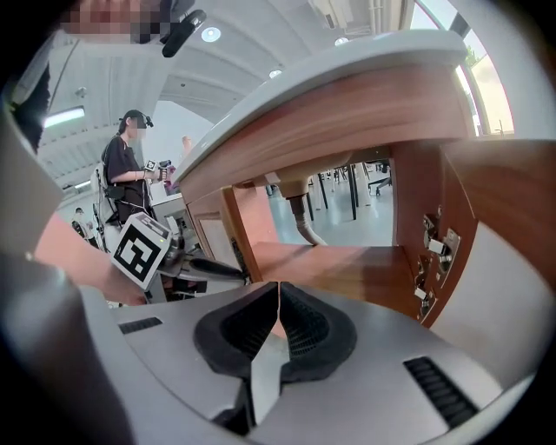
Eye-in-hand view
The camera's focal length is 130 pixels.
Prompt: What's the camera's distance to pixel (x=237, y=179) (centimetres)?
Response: 19.5 centimetres

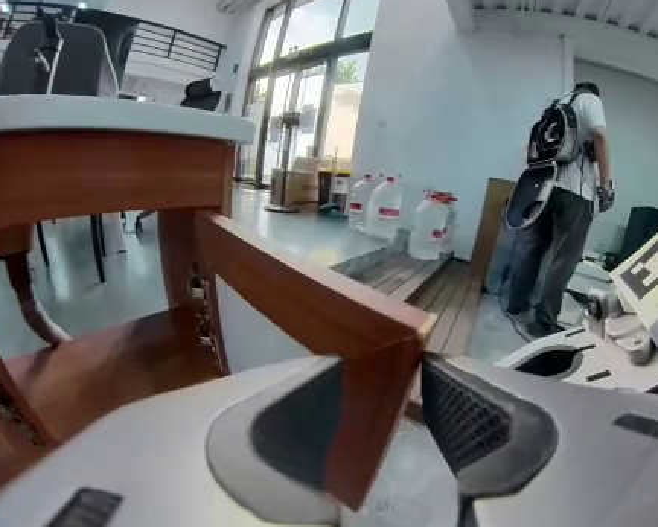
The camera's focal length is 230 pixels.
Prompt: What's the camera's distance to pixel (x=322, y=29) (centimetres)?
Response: 292.7 centimetres

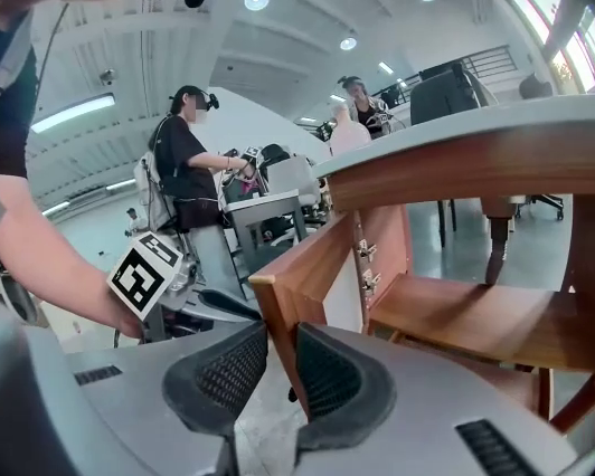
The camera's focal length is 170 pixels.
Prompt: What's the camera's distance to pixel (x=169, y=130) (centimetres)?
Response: 62.7 centimetres

